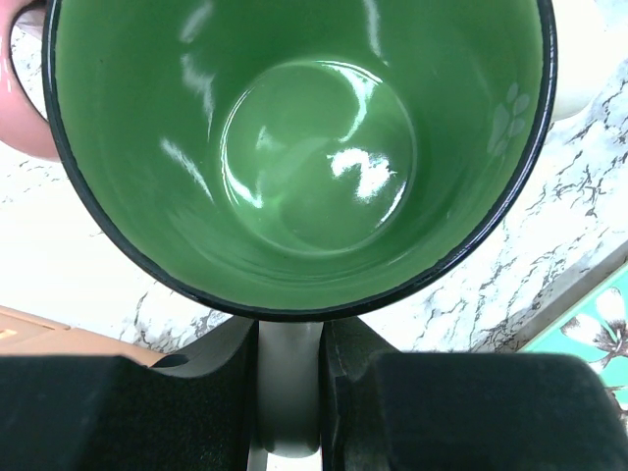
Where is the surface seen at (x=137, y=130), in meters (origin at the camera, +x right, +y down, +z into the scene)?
(-0.048, -0.029, 0.102)

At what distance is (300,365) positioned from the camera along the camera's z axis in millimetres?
99

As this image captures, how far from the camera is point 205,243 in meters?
0.108

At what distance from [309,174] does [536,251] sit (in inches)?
5.10

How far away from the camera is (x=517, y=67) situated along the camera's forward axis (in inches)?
3.16

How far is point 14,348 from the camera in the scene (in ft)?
0.601

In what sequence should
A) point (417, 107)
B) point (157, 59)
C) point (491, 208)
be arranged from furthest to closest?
point (417, 107), point (157, 59), point (491, 208)

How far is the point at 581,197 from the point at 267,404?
7.38 inches

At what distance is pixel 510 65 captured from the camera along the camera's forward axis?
0.082 metres

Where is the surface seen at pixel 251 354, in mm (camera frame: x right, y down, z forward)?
(-13, 23, 78)

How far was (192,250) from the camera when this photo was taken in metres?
0.099

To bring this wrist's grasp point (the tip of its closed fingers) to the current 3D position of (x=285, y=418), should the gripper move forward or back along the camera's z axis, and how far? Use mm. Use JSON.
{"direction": "back", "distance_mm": 51}

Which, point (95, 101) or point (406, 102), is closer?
point (95, 101)

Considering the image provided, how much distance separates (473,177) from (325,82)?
73 millimetres

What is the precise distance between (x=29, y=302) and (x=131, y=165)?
181mm

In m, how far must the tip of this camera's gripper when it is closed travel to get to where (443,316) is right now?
0.093

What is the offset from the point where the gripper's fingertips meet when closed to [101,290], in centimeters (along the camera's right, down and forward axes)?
(-11.6, 1.0, 6.8)

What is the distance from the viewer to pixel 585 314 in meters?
0.192

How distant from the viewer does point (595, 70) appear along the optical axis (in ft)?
0.365

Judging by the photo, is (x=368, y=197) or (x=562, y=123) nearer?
(x=368, y=197)

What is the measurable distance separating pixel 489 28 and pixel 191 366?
95mm

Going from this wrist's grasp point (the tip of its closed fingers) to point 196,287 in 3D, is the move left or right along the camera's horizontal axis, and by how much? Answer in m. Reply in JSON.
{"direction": "left", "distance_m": 0.018}

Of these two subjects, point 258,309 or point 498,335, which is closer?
point 258,309

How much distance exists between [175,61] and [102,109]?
0.030 metres

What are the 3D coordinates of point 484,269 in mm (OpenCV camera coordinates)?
(87, 15, 199)

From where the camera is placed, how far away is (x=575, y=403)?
31 millimetres

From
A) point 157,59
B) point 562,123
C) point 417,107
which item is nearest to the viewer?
point 157,59
